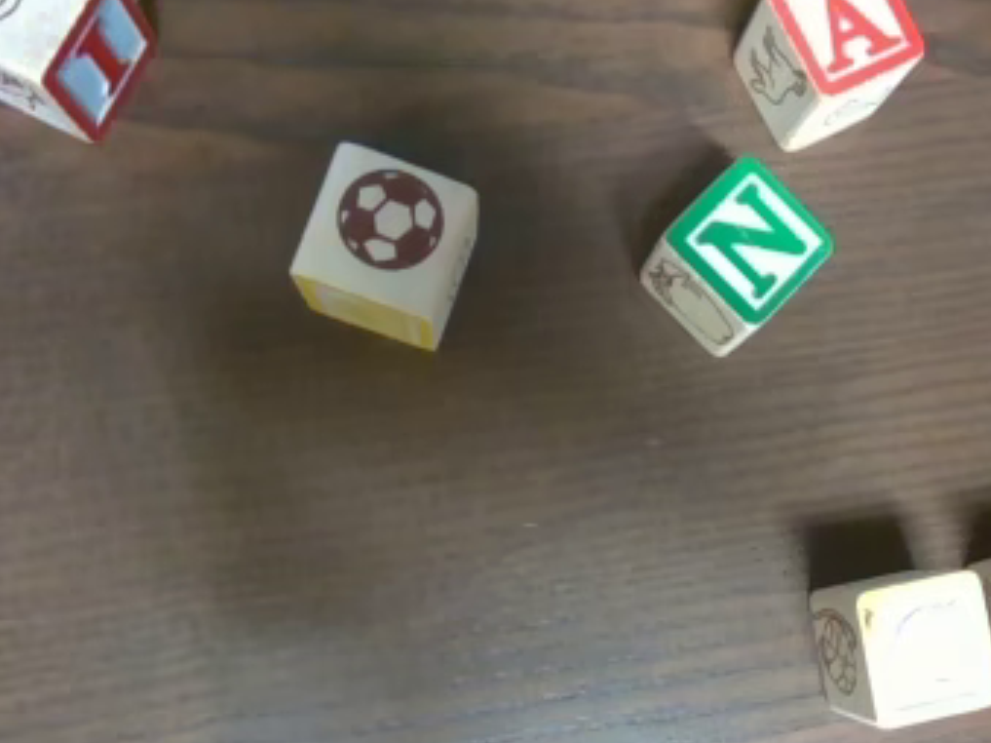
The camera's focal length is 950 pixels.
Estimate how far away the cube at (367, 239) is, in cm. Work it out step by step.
Physical span ≈ 3.2 cm
Edge pixels: (311, 219), (462, 273)
Span in the image = √((462 − 311)² + (273 − 219)²) = 160 px
Depth = focal length × physical span / span in the image = 950 × 3.2 / 160 = 19.0 cm
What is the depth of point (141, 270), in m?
0.214
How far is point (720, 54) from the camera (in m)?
0.243
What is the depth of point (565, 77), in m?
0.235
